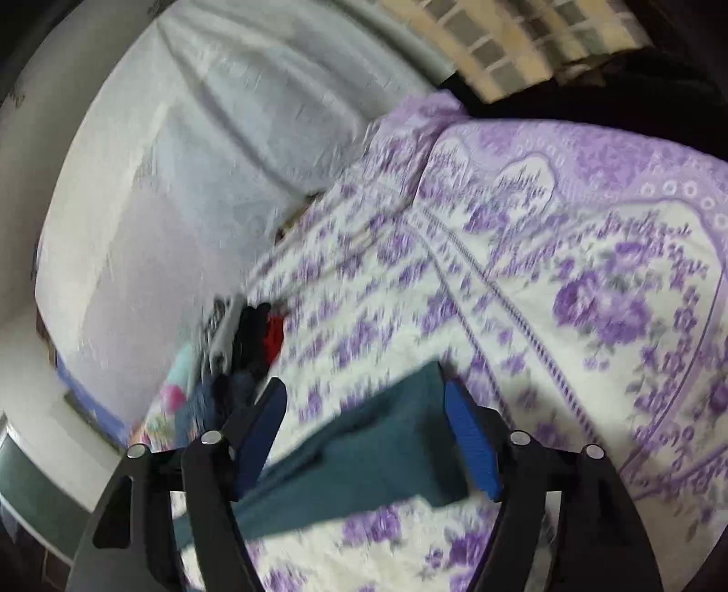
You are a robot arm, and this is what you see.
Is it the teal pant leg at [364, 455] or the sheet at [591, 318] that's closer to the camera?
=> sheet
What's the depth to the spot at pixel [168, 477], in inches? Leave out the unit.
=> 2.3
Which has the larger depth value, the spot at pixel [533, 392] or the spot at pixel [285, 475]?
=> spot at pixel [285, 475]
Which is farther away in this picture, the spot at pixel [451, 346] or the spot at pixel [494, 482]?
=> spot at pixel [451, 346]
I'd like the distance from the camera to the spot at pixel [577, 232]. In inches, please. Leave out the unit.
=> 6.3
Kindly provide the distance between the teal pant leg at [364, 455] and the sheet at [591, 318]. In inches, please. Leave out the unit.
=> 6.4
